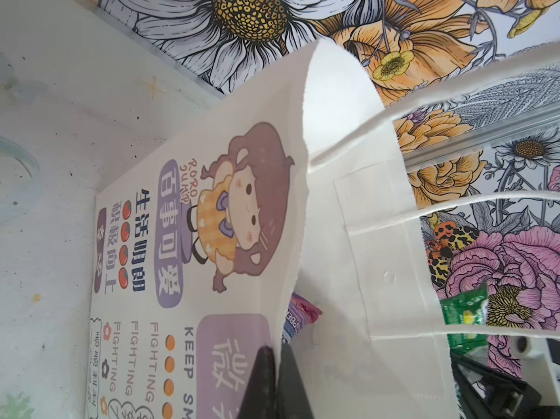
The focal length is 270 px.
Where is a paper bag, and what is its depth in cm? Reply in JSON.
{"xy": [220, 220], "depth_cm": 12.5}
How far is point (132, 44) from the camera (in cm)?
35.6
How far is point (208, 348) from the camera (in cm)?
12.1
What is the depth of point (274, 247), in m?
0.10
